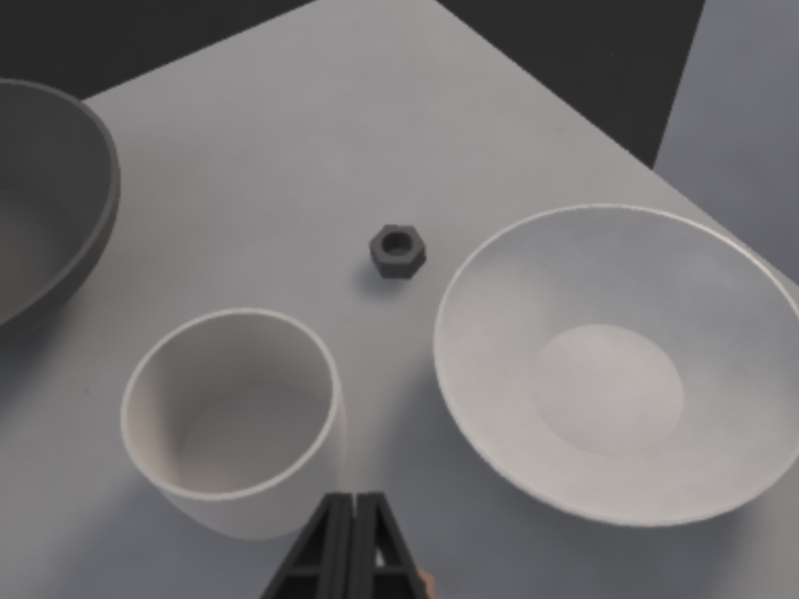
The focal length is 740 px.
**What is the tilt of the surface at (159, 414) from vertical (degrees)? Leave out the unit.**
3

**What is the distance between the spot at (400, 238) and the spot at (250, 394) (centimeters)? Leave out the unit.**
8.7

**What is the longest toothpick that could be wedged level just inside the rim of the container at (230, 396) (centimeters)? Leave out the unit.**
5.9

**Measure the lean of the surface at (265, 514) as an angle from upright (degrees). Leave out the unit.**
3

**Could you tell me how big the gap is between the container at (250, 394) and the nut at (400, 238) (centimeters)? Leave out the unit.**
5.7

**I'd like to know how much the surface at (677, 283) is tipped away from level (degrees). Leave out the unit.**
37

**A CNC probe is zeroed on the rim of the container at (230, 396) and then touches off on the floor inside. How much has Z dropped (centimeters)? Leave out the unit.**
3.9

